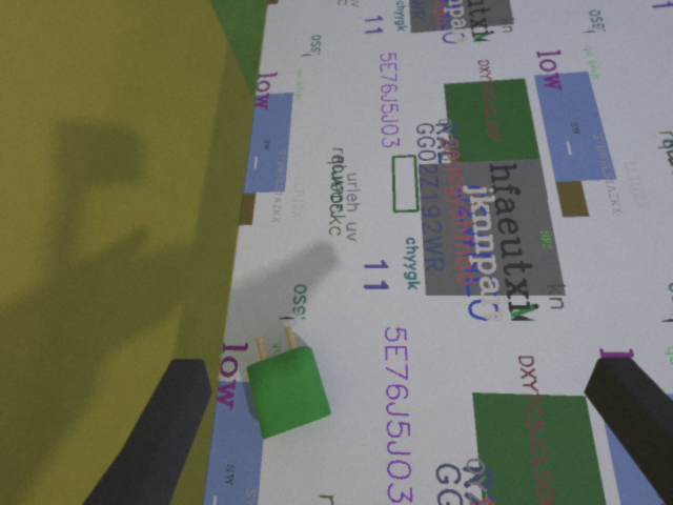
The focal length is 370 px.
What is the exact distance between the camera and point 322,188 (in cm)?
27.3

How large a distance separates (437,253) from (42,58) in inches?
11.76

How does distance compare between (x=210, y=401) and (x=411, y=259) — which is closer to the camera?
(x=411, y=259)

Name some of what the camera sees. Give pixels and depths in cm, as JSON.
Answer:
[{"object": "plug", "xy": [286, 388], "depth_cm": 20.2}]

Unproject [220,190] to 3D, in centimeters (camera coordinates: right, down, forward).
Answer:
(-16.5, -8.8, 52.1)

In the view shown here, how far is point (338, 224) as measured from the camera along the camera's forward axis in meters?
0.26

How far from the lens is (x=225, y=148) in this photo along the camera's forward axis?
1.776 feet

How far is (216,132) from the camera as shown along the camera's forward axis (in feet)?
1.68

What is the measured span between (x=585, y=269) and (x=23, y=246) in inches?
14.03

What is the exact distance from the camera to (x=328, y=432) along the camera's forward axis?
216 millimetres

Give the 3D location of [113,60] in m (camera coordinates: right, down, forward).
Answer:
(-0.192, -0.165, 0.315)

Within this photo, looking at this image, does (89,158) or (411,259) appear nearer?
(411,259)

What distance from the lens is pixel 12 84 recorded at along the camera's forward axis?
0.23m

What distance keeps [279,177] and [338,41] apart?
14.2cm

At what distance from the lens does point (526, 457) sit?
20.0cm

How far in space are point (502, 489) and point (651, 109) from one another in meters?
0.28

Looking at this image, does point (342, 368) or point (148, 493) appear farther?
point (342, 368)

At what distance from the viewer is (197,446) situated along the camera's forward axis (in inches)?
17.57
